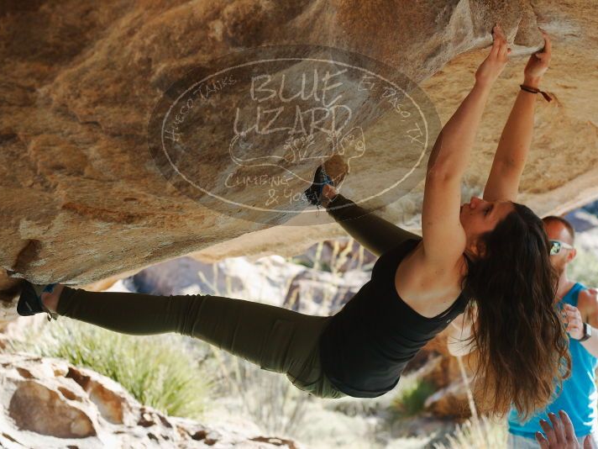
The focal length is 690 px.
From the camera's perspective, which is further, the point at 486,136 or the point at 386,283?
the point at 486,136

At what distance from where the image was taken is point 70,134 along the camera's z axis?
1.68 metres

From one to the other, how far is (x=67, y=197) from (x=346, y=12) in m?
0.92

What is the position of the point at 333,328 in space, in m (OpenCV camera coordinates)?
(0.12, 0.35, 2.33)

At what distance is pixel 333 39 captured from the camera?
1751mm

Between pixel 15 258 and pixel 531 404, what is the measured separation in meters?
1.70

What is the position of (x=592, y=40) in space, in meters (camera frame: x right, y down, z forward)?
(1.02, -0.64, 2.38)

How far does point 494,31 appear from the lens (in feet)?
6.64

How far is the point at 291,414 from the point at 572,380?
3.87 meters

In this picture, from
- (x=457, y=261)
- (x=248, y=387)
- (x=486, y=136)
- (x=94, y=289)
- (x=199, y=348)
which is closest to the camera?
(x=457, y=261)

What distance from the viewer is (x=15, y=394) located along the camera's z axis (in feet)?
10.4

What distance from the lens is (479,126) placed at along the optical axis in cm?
327

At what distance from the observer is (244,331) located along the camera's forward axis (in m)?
2.39

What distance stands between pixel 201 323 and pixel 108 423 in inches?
49.5

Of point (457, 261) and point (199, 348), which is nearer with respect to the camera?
point (457, 261)

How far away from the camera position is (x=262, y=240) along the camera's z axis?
13.9 feet

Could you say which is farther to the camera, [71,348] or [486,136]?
[71,348]

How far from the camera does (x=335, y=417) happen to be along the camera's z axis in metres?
7.08

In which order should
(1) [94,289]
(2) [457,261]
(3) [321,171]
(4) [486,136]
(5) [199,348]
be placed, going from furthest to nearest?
(5) [199,348] > (1) [94,289] > (4) [486,136] > (3) [321,171] > (2) [457,261]

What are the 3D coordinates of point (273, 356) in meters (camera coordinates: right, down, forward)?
(-0.09, 0.46, 2.37)

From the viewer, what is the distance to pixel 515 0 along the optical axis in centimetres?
208

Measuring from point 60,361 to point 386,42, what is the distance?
2.62 metres

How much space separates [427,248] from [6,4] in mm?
1212
